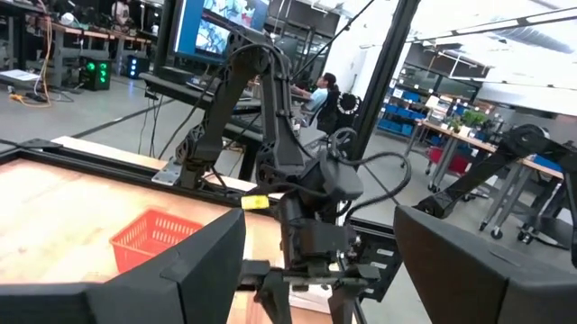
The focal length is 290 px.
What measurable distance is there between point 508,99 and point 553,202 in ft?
6.601

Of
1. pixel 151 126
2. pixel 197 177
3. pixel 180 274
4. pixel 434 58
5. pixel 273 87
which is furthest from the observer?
pixel 434 58

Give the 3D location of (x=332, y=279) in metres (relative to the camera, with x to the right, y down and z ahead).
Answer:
(0.051, 0.142, 0.360)

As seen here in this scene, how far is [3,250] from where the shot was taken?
0.409 meters

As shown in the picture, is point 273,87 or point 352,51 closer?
point 273,87

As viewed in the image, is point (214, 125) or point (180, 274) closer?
point (180, 274)

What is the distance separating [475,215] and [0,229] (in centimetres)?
478.3

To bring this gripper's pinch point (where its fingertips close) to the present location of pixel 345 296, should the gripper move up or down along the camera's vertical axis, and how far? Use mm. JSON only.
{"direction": "down", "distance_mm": 141}

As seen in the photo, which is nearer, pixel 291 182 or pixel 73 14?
pixel 291 182

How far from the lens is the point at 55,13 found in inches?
144.34

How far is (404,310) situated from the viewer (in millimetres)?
1893

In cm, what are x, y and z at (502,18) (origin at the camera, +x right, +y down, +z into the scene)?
(280.7, -194.9, 382.4)

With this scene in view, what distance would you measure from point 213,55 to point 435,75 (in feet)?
15.889

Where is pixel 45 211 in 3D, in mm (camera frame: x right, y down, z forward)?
(-430, 82, 505)

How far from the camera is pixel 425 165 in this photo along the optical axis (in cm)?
534.4

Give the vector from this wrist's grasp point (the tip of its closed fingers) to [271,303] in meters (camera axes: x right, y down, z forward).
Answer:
(-0.032, 0.138, 0.219)

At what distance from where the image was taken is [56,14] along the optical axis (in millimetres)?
3669

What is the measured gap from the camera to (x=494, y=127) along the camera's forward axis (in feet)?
12.704

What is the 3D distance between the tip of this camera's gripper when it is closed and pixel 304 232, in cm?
24.0

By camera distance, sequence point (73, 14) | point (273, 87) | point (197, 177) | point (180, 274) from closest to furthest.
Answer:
point (180, 274) < point (273, 87) < point (197, 177) < point (73, 14)

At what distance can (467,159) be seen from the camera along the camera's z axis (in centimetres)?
429.2

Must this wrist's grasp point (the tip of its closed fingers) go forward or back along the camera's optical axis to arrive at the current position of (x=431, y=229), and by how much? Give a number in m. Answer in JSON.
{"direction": "back", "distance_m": 0.026}

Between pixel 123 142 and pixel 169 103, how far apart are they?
1.403 metres

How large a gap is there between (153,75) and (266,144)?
1.080 meters

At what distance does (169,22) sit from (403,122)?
4870mm

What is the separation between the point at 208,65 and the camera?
137.3 cm

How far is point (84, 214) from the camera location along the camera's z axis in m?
0.530
